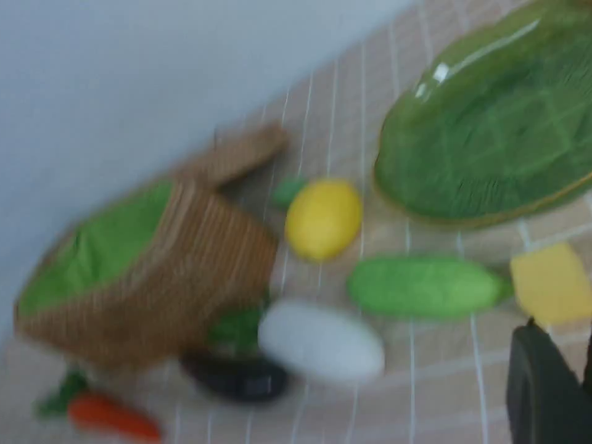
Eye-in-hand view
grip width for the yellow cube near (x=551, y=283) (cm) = 4.3
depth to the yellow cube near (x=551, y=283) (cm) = 33.4
